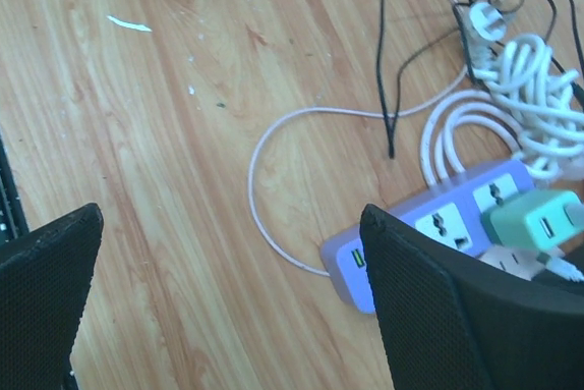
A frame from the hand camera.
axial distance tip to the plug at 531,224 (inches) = 2.2
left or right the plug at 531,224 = right
